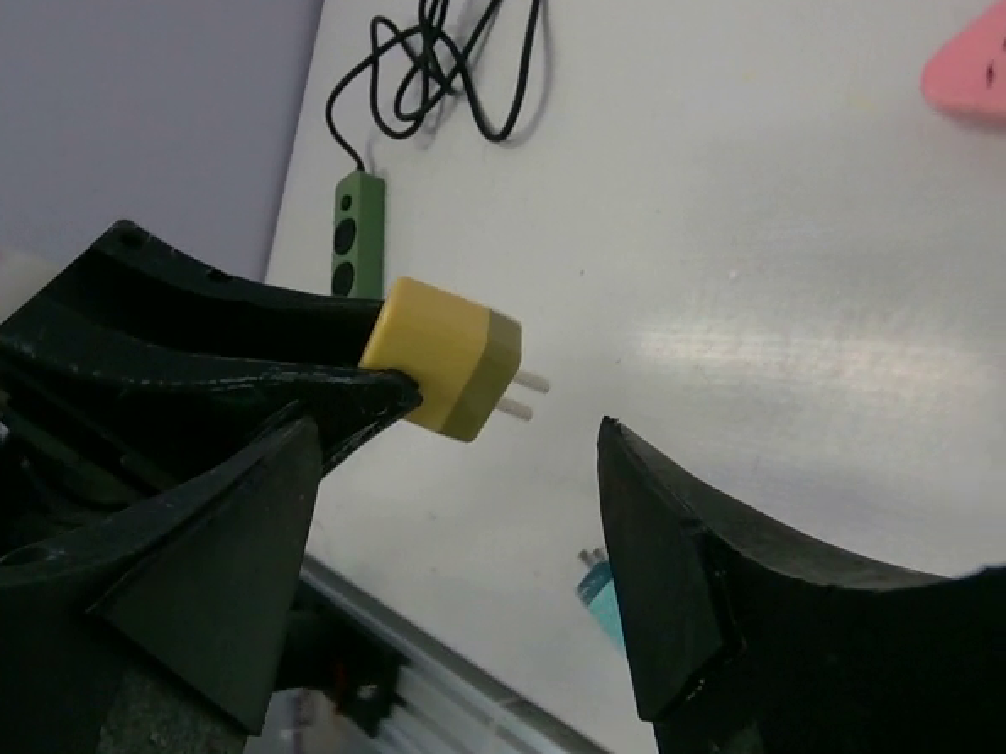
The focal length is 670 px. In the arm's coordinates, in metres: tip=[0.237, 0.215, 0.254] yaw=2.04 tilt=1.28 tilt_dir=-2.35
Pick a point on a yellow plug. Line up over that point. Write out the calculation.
Yellow plug: at (459, 349)
Spot straight below the gripper: (855, 488)
Offset right in the image ≈ -0.033 m
Offset up in the image ≈ 0.032 m
Image right, in the arm's axes = (cos(yaw), sin(yaw)) = (cos(2.04), sin(2.04)) = (-0.452, 0.892)
Image up, in the arm's axes = (-sin(yaw), cos(yaw)) = (-0.892, -0.452)
Move = offset right × image right + offset up × image up = -0.033 × (-0.452, 0.892) + 0.032 × (-0.892, -0.452) = (-0.014, -0.044) m
New position = tip + move = (0.237, 0.215) + (-0.014, -0.044) = (0.223, 0.171) m
Length of the move = √((-0.014)² + (-0.044)²) = 0.046 m
Already lined up (within 0.02 m)? 0.046 ≥ 0.02, so no
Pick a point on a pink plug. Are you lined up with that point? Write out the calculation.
Pink plug: at (966, 73)
Spot straight below the gripper: (855, 488)
Offset right in the image ≈ 0.077 m
Offset up in the image ≈ 0.166 m
Image right, in the arm's axes = (cos(yaw), sin(yaw)) = (cos(2.04), sin(2.04)) = (-0.452, 0.892)
Image up, in the arm's axes = (-sin(yaw), cos(yaw)) = (-0.892, -0.452)
Move = offset right × image right + offset up × image up = 0.077 × (-0.452, 0.892) + 0.166 × (-0.892, -0.452) = (-0.183, -0.006) m
New position = tip + move = (0.237, 0.215) + (-0.183, -0.006) = (0.054, 0.209) m
Length of the move = √((-0.183)² + (-0.006)²) = 0.183 m
Lined up (within 0.02 m)? 0.183 ≥ 0.02, so no
